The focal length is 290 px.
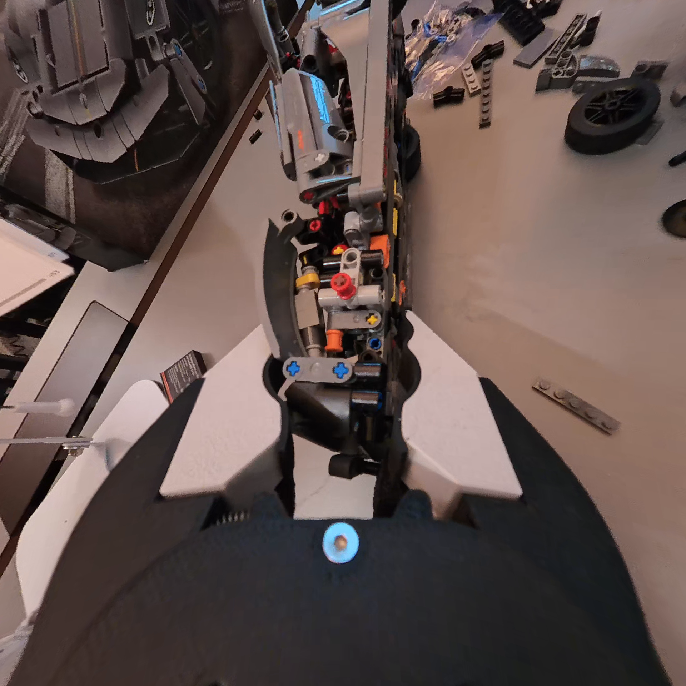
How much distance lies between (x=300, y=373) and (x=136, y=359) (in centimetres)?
29.6

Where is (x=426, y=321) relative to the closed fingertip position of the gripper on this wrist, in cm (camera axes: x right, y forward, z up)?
(5.8, 4.9, 0.0)

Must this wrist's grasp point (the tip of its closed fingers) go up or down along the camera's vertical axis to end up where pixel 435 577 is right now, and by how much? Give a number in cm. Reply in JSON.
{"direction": "down", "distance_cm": 5.2}

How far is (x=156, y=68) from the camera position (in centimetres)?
28.2

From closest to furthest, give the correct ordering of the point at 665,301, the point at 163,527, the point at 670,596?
the point at 163,527, the point at 670,596, the point at 665,301

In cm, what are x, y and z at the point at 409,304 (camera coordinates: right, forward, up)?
(4.6, 19.9, 2.6)

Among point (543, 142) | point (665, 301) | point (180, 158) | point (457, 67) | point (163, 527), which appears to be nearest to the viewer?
point (163, 527)

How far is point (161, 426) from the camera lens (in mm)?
75

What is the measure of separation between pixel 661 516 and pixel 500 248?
163 mm

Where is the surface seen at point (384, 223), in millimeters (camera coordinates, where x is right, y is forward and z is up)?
(17, 120, 50)

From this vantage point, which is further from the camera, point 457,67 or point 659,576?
point 457,67

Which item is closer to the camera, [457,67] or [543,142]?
[543,142]

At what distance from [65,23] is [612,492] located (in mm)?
490

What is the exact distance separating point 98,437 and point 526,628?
0.372 meters

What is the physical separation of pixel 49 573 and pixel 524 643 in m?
0.406

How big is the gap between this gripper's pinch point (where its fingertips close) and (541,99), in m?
0.227

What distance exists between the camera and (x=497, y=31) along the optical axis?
243 mm

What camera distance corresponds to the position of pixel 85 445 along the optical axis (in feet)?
0.871

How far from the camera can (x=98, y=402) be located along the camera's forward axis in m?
0.309

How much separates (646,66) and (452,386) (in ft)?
0.866

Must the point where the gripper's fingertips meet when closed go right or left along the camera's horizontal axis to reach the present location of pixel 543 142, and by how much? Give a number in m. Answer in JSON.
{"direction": "right", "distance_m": 0.141}

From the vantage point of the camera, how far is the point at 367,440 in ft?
0.329

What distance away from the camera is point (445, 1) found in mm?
276

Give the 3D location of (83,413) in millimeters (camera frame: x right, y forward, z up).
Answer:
(-289, 320, -79)

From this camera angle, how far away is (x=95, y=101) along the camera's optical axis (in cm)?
25.9

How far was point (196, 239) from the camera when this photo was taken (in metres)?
0.323

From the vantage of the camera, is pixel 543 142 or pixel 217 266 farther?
pixel 217 266
